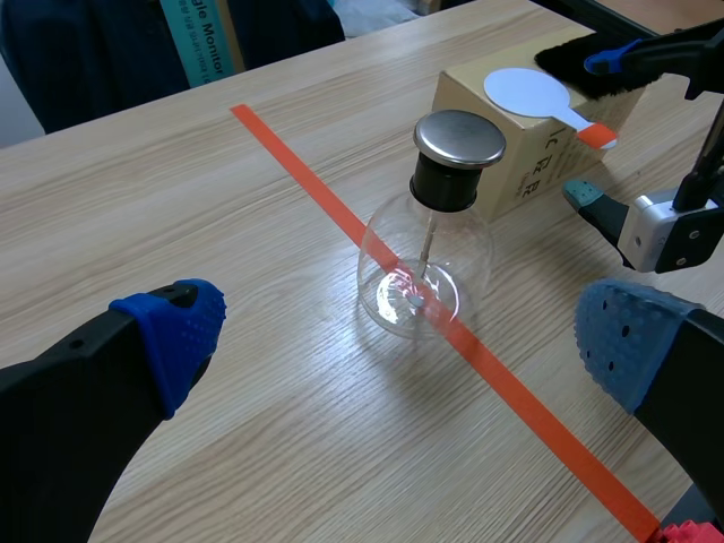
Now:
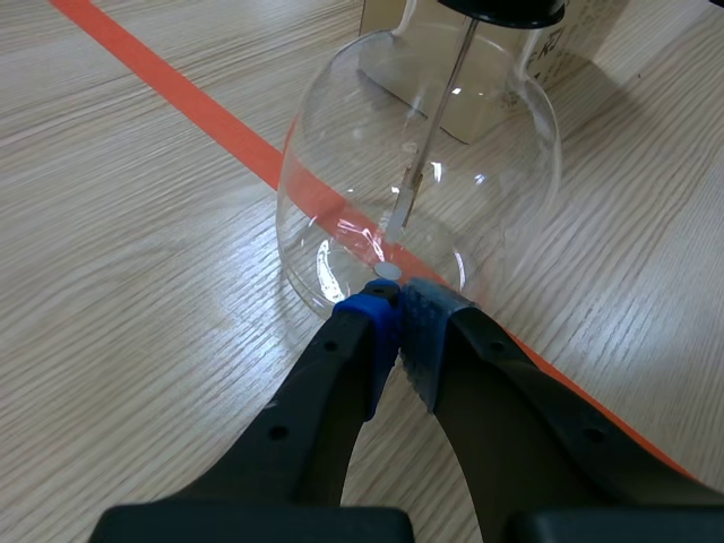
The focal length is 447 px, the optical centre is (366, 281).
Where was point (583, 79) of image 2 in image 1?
[589, 175]
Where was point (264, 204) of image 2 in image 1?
[354, 257]
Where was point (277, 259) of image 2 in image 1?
[357, 289]
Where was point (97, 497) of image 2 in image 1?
[268, 386]
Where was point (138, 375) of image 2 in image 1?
[286, 338]
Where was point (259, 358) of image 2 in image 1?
[342, 337]
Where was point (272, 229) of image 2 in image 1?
[355, 273]
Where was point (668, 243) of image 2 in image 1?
hidden
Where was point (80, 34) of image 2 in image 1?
[264, 150]
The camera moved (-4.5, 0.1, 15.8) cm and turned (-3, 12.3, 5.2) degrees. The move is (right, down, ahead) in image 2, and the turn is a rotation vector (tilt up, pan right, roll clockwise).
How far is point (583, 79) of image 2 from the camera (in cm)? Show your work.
Match in image 1: (589, 175)
Lens distortion: small
Corrected for the turn = (589, 175) rotated by (3, -12.3, -5.2) degrees = (471, 144)
Disparity in x = 471 − 583 = -112 px
Pixels from centre = 471 − 366 = 105 px
Depth = (focal length × move right − pixels from centre × move ahead) / disparity = (447 × (-4.5) − 105 × 15.8) / (-112) = (-2011.5 − 1659) / (-112) = -3670.5 / (-112) = 32.8 cm
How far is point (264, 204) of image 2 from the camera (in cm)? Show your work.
Match in image 1: (354, 257)
Lens distortion: small
Corrected for the turn = (354, 257) rotated by (3, -12.3, -5.2) degrees = (252, 238)
Disparity in y = 238 − 204 = 34 px
Pixels from centre = 238 − 281 = -43 px
Depth = (focal length × move down − pixels from centre × move ahead) / disparity = (447 × 0.1 − (-43) × 15.8) / 34 = (44.7 − (-679.4)) / 34 = 724.1 / 34 = 21.3 cm
